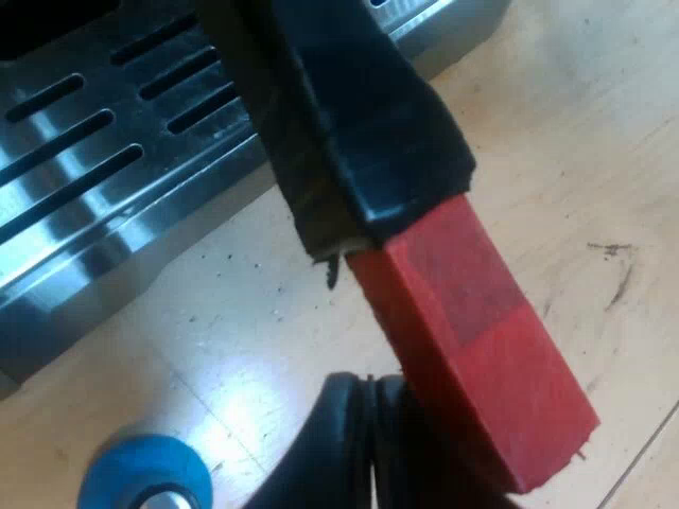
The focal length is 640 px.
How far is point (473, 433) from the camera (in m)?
0.091
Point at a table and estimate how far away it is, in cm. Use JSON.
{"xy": [573, 159], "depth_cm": 39.8}
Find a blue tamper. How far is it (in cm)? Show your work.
Location: (143, 477)
Endpoints: (86, 471), (209, 471)
Size in pixels = 209 - 86 = 123 px
Actual size ≈ 4.7 cm
Depth = focal length · actual size / size in pixels = 640 · 4.7 / 123 = 24.5 cm
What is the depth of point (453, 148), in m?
0.101
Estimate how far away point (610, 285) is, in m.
0.385
